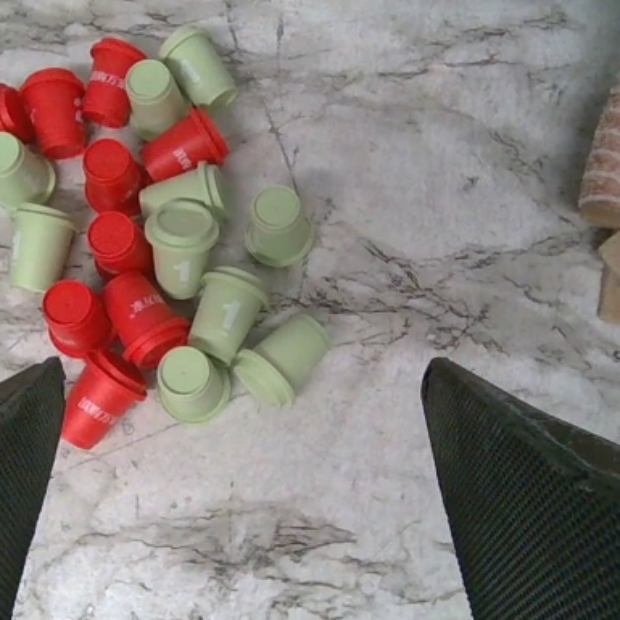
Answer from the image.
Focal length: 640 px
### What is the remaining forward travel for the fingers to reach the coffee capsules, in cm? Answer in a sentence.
Along where the gripper points, the separation between its tips and the coffee capsules is 13.9 cm.

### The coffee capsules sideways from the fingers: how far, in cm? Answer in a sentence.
Relative to the jaws, the side-to-side position of the coffee capsules is 5.3 cm left.

